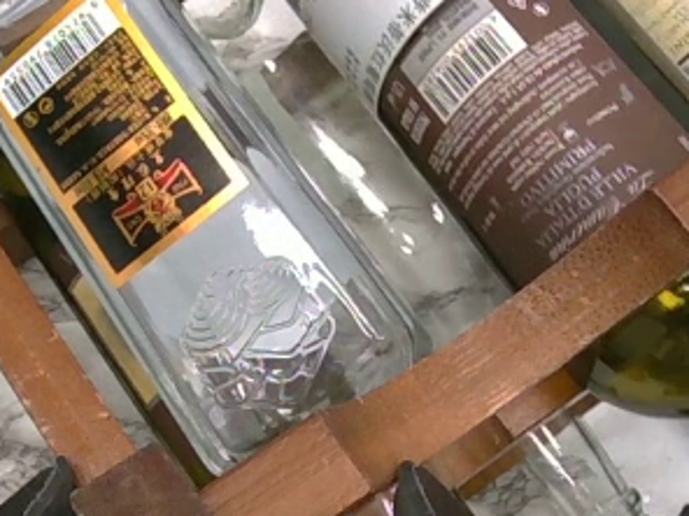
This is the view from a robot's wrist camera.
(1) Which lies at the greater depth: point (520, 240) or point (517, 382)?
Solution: Point (520, 240).
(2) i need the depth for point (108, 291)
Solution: 23.5 cm.
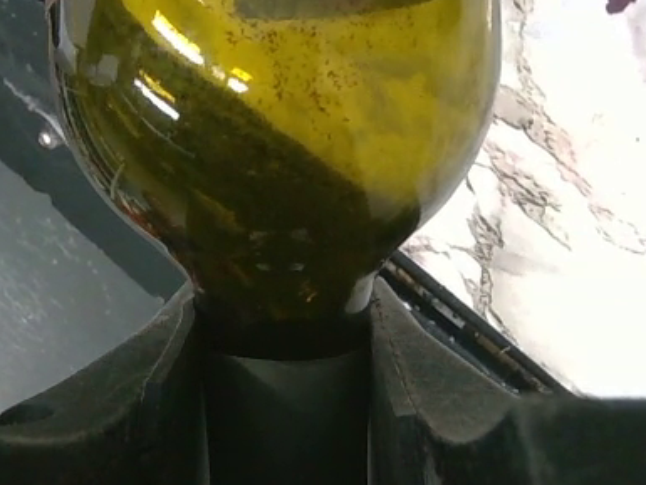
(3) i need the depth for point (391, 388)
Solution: 9.0 cm.
